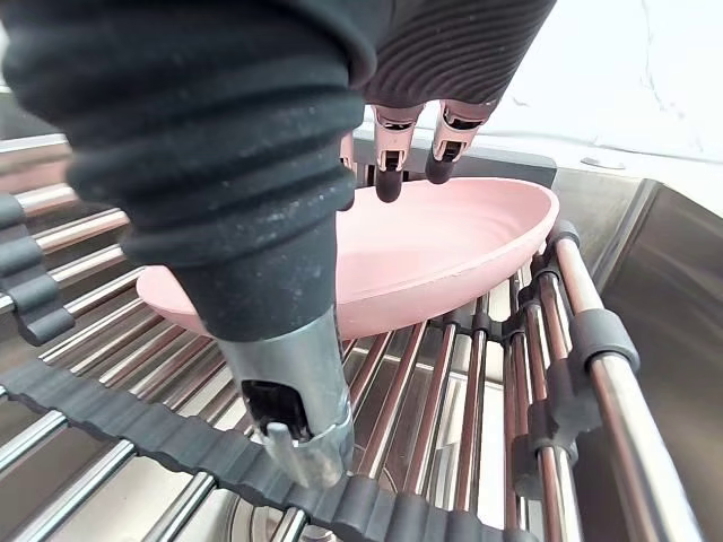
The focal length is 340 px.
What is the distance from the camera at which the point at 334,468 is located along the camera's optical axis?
0.256 ft

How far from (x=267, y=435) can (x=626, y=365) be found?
74 mm

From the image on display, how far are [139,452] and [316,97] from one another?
5.60 inches

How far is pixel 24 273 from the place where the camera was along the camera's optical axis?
15.9 centimetres

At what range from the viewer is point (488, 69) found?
0.087 metres

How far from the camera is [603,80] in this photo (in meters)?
0.323

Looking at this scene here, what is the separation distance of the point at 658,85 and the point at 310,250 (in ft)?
1.389

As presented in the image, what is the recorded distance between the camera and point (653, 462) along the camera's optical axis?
1.98 inches

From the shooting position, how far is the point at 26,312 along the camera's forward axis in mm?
159

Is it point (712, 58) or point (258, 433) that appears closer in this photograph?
point (258, 433)

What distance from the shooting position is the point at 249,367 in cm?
5.8

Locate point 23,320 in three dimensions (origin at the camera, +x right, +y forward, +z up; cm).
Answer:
(-15.5, 15.9, -1.7)

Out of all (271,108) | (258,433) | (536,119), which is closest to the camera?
(271,108)

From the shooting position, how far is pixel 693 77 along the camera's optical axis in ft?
0.980

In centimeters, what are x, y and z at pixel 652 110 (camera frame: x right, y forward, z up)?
(27.7, 31.2, 16.0)

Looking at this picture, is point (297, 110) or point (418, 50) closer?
point (297, 110)

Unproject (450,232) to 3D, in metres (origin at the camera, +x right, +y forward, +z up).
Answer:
(0.065, 0.229, 0.034)

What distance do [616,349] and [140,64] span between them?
0.096 metres

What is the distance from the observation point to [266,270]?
49 mm

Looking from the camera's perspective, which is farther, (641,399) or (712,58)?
(712,58)

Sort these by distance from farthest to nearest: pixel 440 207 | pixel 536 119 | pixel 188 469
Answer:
1. pixel 536 119
2. pixel 440 207
3. pixel 188 469

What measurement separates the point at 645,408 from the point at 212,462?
0.410ft

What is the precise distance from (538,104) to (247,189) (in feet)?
1.299
